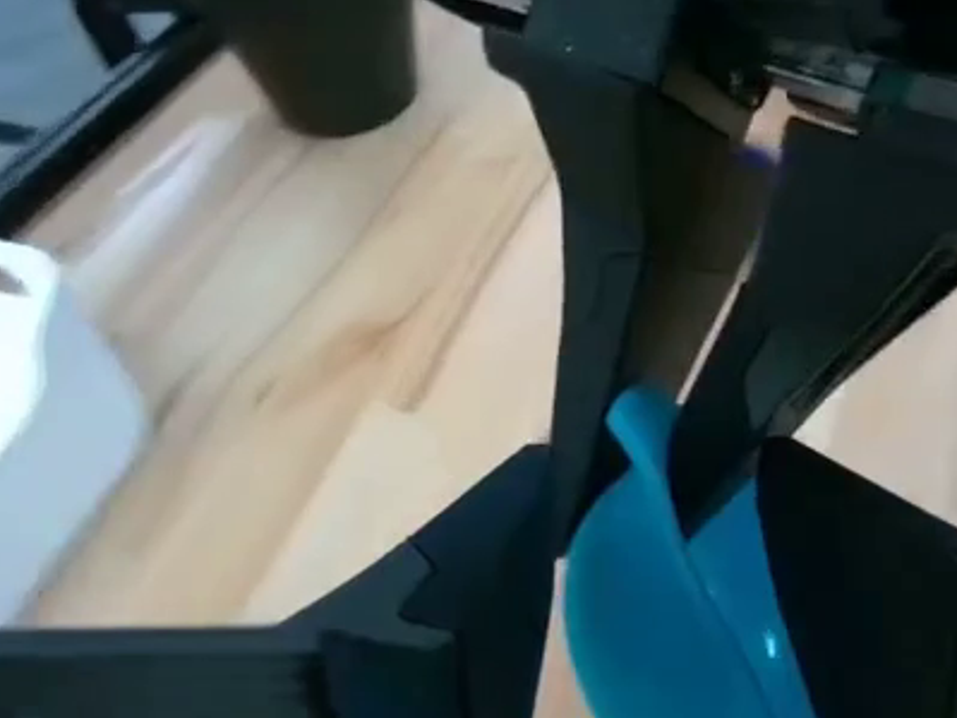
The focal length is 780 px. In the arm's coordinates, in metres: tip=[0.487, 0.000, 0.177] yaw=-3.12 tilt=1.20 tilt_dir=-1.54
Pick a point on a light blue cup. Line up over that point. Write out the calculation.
Light blue cup: at (675, 623)
Where the gripper would land: (653, 491)
Error right in the picture ≈ 0.002 m
Error up in the picture ≈ -0.015 m
Picture right, in the arm's axes = (cos(yaw), sin(yaw)) = (cos(-3.12), sin(-3.12)) = (-1.000, -0.022)
Picture up, in the arm's axes = (-sin(yaw), cos(yaw)) = (0.022, -1.000)
Move = error right × picture right + error up × picture up = 0.002 × (-1.000, -0.022) + (-0.015) × (0.022, -1.000) = (-0.002, 0.015) m
Goal = tip + move = (0.487, 0.000) + (-0.002, 0.015) = (0.485, 0.015) m
Distance to move = √((-0.002)² + 0.015²) = 0.015 m
Lined up before the move (within 0.02 m)? 0.015 < 0.02, so yes
